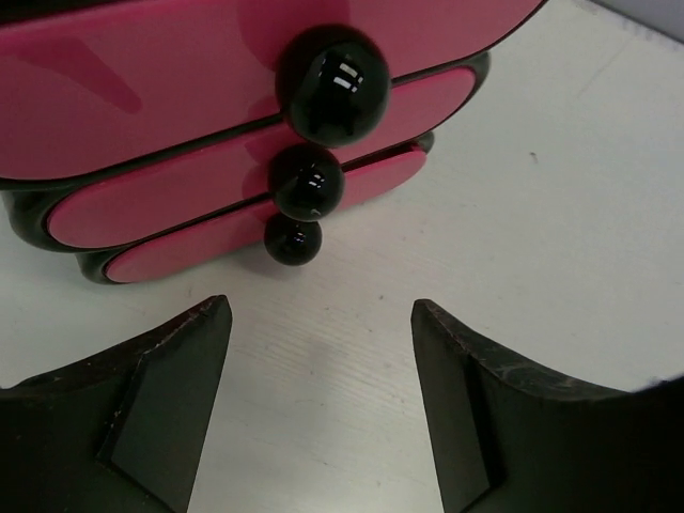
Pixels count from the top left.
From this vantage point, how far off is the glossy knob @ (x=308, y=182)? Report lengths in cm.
15.5 centimetres

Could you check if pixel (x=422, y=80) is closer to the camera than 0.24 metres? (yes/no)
yes

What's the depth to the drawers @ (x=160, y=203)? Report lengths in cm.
15.2 centimetres

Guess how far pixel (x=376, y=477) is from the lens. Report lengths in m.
0.229 metres

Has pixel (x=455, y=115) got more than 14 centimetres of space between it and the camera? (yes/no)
yes

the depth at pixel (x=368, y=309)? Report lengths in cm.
25.3 centimetres

